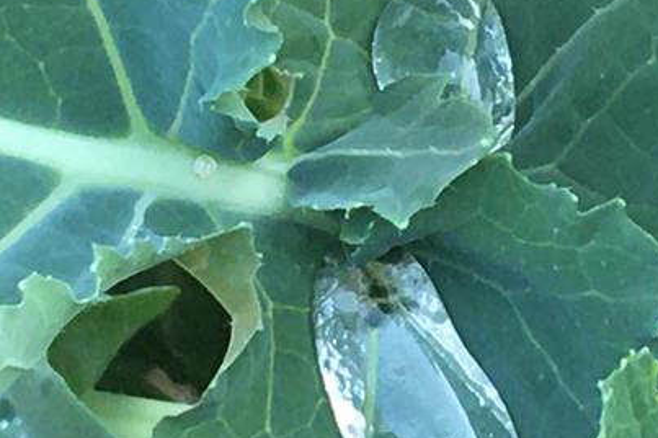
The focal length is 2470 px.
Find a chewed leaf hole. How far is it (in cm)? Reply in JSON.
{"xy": [147, 339], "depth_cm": 22.3}
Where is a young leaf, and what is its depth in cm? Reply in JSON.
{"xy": [395, 154], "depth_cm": 17.5}
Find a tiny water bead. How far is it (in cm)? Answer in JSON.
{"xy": [417, 411], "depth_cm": 18.0}
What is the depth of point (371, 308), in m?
0.181
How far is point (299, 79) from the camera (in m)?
0.183
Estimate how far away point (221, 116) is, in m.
0.176
